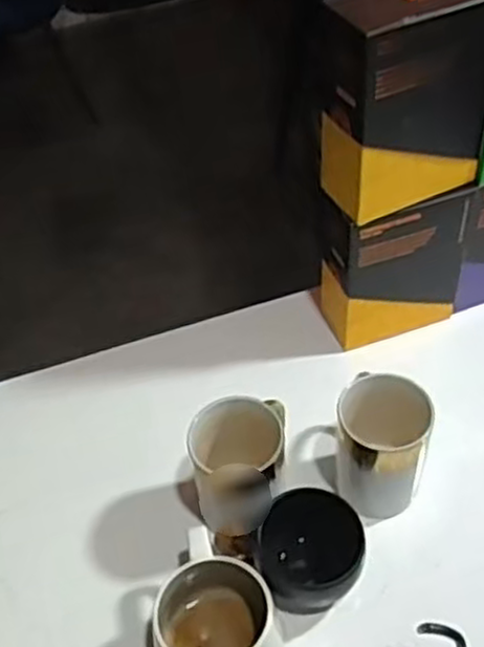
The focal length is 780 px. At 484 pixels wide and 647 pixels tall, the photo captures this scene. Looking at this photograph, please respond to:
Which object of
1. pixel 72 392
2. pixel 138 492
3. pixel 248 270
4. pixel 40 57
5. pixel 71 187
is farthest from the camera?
pixel 40 57

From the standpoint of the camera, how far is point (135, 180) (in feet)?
7.868

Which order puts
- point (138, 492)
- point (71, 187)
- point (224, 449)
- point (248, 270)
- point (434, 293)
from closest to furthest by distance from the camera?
1. point (224, 449)
2. point (138, 492)
3. point (434, 293)
4. point (248, 270)
5. point (71, 187)

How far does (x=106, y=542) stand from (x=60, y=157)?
2048 mm

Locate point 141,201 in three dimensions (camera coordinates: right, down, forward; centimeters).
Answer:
(-30.3, -36.9, 237.4)

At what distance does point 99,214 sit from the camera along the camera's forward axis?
7.852 feet

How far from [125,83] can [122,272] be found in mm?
821

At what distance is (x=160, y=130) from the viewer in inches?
97.21

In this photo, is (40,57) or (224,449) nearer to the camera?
(224,449)

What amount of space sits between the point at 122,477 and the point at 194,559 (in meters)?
0.166

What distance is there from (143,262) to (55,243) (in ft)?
0.943

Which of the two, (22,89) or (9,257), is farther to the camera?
(22,89)

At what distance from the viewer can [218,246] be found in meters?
2.259

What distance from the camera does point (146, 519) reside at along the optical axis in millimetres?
646

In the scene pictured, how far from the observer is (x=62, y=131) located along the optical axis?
2.545 metres

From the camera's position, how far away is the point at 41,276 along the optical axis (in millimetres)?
2318

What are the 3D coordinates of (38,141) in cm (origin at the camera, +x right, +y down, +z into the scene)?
(-65.5, -58.6, 253.2)

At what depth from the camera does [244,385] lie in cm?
82.1

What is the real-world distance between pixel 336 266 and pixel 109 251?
1.718 meters

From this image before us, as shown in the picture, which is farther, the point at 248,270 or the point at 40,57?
the point at 40,57

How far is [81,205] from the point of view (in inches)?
95.12

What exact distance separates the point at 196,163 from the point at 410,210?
177.0 cm

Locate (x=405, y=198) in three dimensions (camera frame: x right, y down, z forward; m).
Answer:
(0.133, -0.101, 0.630)
